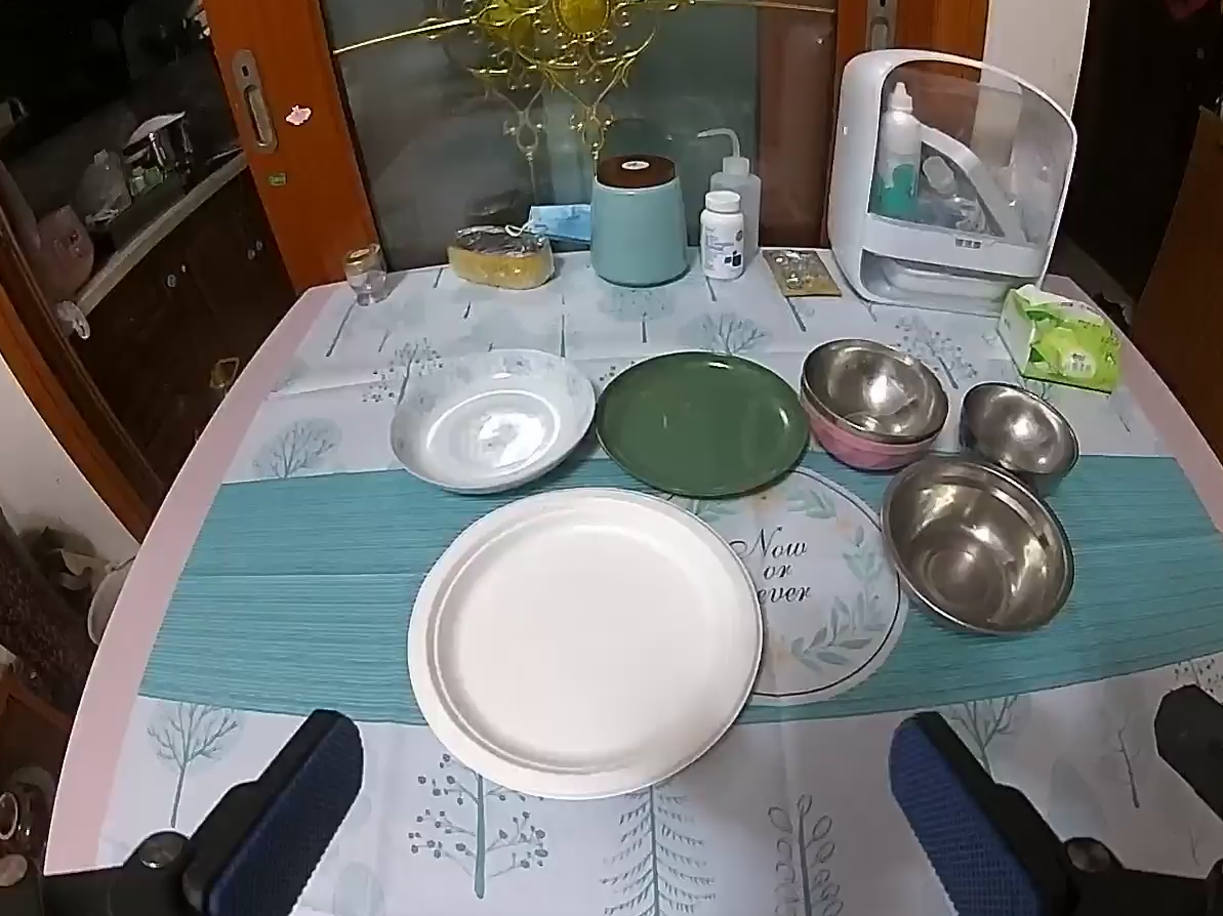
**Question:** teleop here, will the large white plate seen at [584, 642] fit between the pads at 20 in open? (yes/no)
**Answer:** Yes

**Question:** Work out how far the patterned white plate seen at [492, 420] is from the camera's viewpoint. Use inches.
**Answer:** Around 21.5 in

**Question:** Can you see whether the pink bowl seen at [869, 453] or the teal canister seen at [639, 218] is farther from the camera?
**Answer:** The teal canister

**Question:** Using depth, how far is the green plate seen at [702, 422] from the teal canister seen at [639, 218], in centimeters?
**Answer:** Around 26.6 cm

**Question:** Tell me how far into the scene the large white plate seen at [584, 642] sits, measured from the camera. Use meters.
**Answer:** Around 0.406 m

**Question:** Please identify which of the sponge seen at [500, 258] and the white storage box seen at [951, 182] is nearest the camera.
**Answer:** The white storage box

